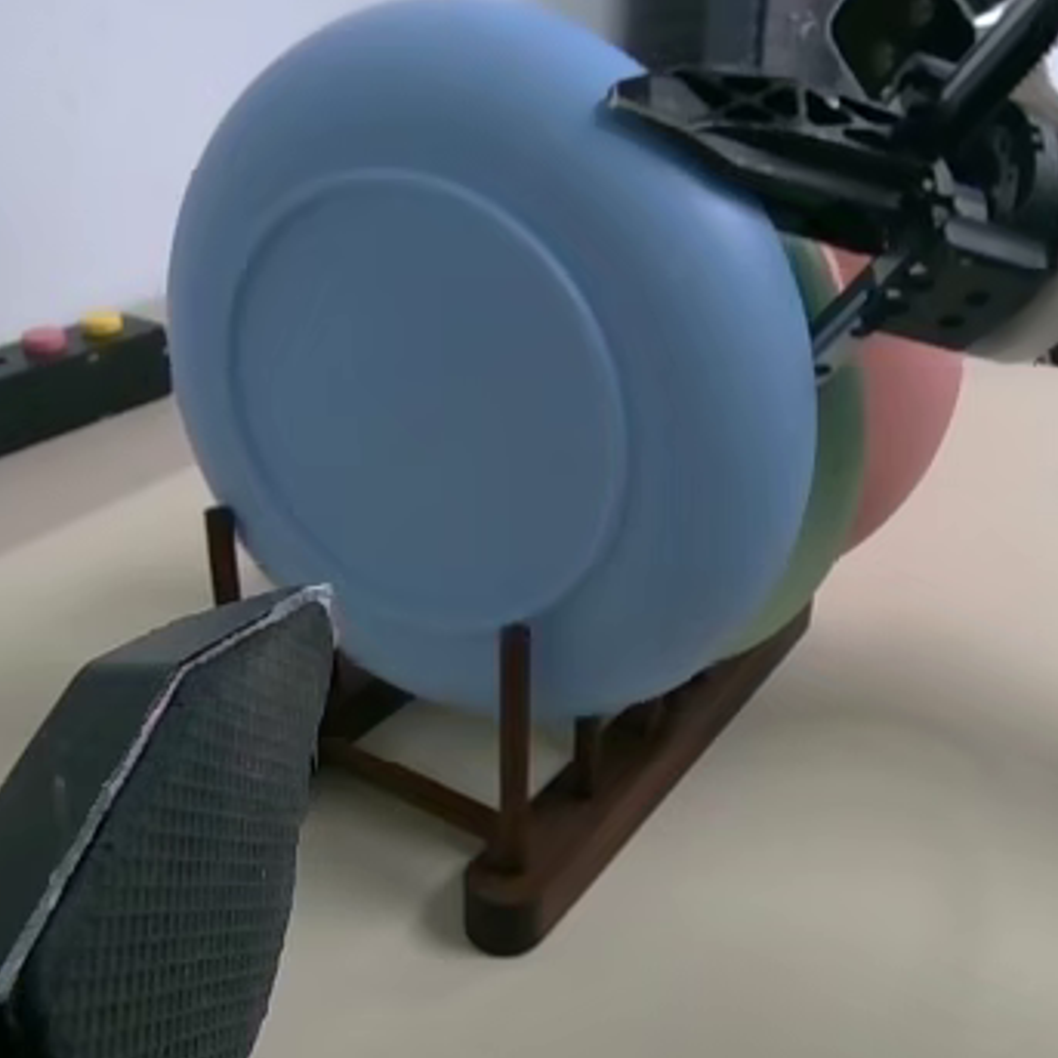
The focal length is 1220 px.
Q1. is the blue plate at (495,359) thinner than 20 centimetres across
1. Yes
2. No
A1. 1

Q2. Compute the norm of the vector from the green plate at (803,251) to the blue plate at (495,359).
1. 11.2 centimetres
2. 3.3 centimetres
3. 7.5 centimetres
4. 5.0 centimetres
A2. 3

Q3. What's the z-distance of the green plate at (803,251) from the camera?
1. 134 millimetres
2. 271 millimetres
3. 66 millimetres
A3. 2

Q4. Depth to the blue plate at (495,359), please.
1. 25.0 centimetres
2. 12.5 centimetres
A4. 1

